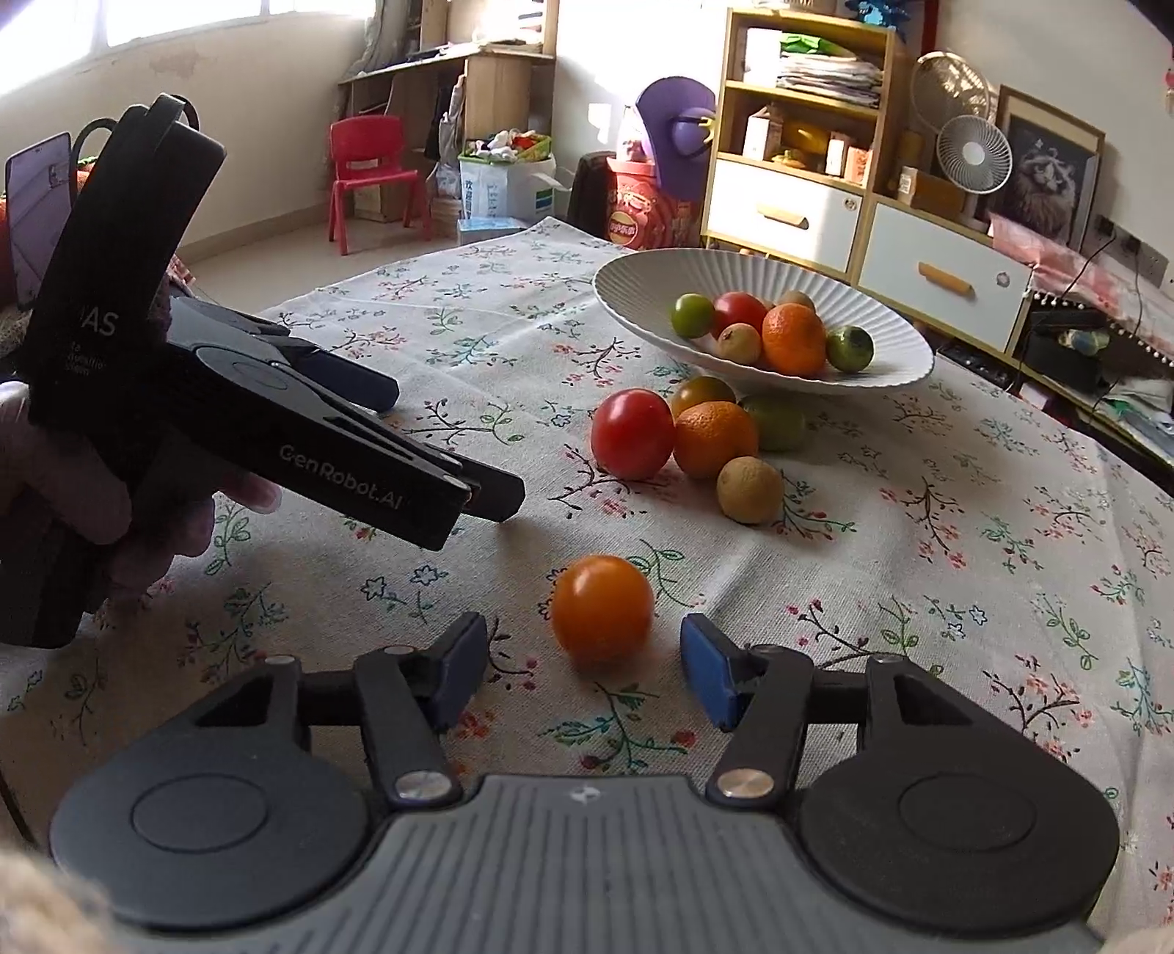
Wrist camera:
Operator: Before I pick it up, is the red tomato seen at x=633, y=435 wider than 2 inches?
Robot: No.
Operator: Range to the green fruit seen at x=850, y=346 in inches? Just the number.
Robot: 10.3
